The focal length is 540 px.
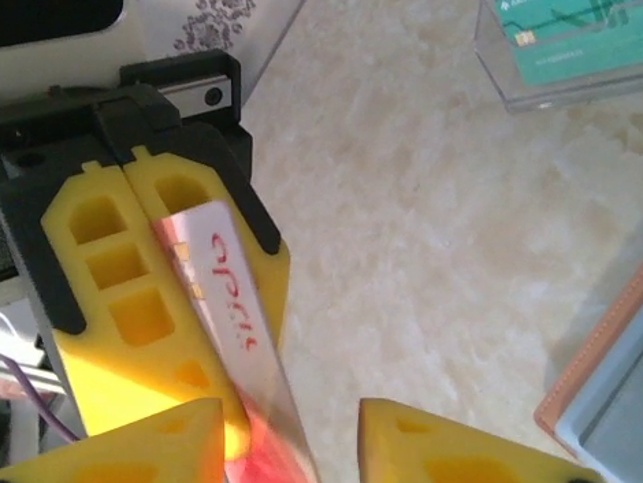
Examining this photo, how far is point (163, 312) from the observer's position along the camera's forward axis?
10.6 cm

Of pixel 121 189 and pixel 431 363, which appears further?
pixel 431 363

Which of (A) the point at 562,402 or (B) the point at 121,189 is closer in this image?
(B) the point at 121,189

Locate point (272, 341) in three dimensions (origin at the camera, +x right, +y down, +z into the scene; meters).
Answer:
(-0.008, 0.017, 0.093)

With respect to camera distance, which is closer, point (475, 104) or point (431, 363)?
point (431, 363)

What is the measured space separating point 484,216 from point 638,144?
0.087m

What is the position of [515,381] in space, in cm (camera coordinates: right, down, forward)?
(9.5, 6.9, 27.3)

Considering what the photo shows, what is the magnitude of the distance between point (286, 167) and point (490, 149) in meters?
0.244

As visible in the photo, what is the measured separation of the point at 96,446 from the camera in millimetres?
72

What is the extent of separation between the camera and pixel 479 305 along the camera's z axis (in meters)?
0.305

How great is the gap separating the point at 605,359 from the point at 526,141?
0.457ft

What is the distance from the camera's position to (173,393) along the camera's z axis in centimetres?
9.6

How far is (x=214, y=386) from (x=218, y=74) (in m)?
0.098

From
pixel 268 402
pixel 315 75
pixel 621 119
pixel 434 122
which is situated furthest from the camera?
pixel 315 75

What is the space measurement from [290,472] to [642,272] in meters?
0.209

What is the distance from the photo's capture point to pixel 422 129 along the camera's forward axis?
39.9 centimetres

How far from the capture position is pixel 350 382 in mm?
358

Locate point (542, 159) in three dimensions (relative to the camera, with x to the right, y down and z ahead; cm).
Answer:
(12.4, -4.6, 30.8)

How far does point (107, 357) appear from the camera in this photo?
0.096 metres

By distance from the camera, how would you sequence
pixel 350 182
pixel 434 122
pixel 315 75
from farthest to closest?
pixel 315 75 > pixel 350 182 > pixel 434 122

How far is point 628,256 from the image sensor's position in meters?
0.253

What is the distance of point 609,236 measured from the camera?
10.37 inches

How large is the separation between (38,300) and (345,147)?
39.2cm
